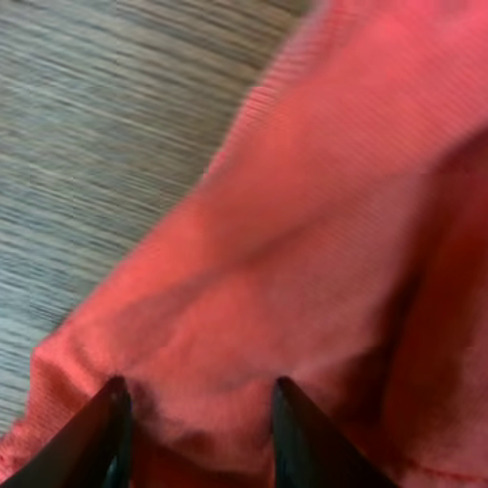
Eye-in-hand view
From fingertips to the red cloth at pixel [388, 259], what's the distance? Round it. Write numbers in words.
two inches
